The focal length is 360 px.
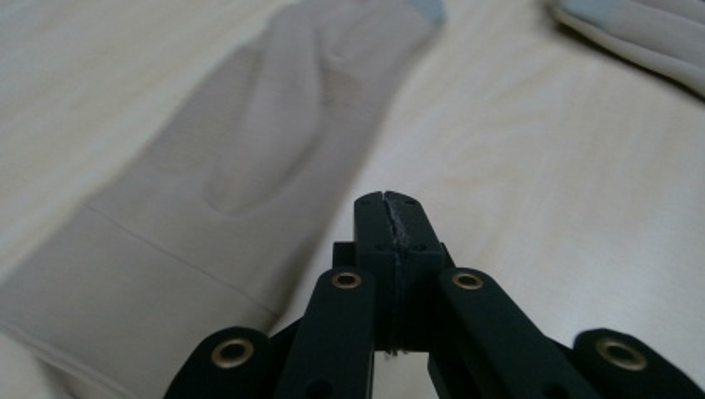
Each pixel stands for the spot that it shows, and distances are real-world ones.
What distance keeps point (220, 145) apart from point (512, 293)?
14.1cm

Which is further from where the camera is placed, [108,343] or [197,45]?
[197,45]

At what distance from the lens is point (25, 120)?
0.175 meters

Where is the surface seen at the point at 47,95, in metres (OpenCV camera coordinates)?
(-0.156, -0.053, 0.183)

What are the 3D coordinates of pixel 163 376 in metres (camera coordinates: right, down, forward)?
(-0.066, 0.061, 0.124)

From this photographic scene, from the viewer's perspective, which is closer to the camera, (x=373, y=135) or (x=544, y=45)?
(x=373, y=135)

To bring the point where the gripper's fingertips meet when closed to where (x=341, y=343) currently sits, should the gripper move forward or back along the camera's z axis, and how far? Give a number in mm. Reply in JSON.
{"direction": "back", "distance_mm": 58}

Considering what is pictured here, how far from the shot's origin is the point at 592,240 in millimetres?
146

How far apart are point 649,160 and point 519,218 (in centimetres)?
7.2

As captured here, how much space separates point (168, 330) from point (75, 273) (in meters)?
0.047

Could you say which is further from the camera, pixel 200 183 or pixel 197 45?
pixel 197 45

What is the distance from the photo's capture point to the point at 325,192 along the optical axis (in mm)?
157

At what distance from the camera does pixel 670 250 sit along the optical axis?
0.472 ft

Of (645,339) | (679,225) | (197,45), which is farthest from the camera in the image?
(197,45)

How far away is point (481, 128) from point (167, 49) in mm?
173

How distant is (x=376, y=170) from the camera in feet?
0.532

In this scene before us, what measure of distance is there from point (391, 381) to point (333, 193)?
77mm

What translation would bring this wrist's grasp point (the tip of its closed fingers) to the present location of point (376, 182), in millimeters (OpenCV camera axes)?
(1, -15, 46)

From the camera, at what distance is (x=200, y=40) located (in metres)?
0.201

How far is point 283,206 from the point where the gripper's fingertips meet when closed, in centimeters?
5.6

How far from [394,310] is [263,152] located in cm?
11.1

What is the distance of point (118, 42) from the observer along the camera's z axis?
0.657 ft

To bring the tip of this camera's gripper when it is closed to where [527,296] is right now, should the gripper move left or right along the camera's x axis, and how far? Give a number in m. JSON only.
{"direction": "right", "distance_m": 0.057}

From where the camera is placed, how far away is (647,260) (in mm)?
142

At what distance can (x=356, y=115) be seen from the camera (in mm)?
176

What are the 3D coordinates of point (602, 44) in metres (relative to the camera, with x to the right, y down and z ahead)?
(0.140, -0.087, 0.200)

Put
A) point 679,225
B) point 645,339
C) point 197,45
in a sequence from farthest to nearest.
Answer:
point 197,45 → point 679,225 → point 645,339
